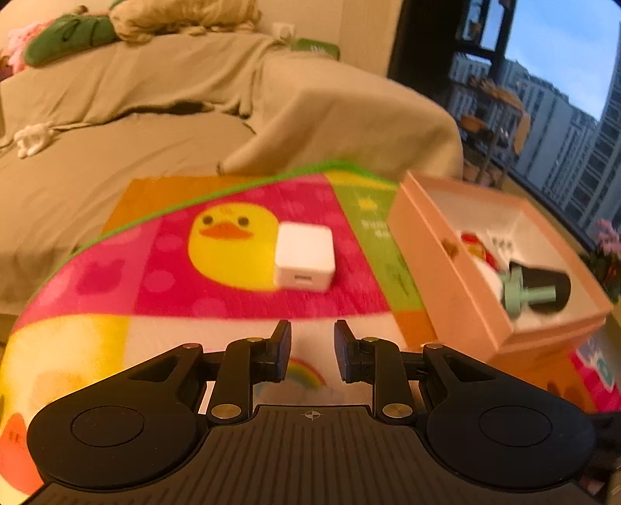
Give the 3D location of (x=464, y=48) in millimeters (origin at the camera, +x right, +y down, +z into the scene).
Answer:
(1504, -2047, 2012)

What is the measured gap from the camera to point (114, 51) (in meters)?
0.565

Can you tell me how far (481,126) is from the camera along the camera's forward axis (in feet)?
5.810

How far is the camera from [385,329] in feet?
0.675

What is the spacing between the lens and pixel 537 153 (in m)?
1.730

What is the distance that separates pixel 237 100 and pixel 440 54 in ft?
2.193

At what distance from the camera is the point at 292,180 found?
1.142 ft

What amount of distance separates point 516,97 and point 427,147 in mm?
1911

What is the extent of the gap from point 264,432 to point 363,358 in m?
0.052

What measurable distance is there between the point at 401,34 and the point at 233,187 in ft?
1.946

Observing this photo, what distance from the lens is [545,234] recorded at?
0.884 ft

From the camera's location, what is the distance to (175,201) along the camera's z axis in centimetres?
28.9

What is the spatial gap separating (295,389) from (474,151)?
2.494 metres

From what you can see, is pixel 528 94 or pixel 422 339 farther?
pixel 528 94

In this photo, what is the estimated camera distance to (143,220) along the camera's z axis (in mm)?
250

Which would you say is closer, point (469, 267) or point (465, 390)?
point (465, 390)

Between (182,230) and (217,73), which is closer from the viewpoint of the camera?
(182,230)

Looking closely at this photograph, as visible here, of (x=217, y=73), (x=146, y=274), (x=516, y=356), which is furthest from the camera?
(x=217, y=73)

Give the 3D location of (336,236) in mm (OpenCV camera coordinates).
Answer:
(24, -19, 281)

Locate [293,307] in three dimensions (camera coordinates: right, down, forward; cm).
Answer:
(-1.3, 3.6, 20.7)

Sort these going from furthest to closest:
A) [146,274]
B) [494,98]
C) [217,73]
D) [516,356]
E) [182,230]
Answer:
1. [494,98]
2. [217,73]
3. [182,230]
4. [146,274]
5. [516,356]

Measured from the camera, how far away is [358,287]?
0.770 feet

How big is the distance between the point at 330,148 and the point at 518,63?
103.69 inches
